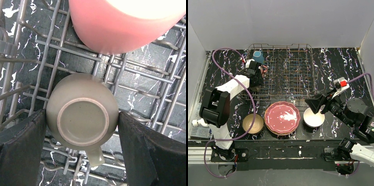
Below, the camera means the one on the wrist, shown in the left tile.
Give your best guess for how wide the olive-grey mug at pixel <82, 120> is.
A) 60mm
B) 16mm
C) 31mm
A
